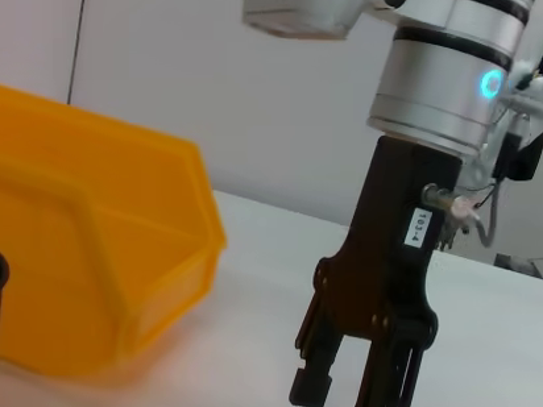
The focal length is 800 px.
The distance between the lens and point [82, 163] is 21.5 in.
For point [207, 1] versus point [521, 249], the deeper object is point [521, 249].
The distance of point [521, 249] from point [295, 58] is about 72.7 in.
Looking through the camera, point [274, 229] is about 30.2 in away.
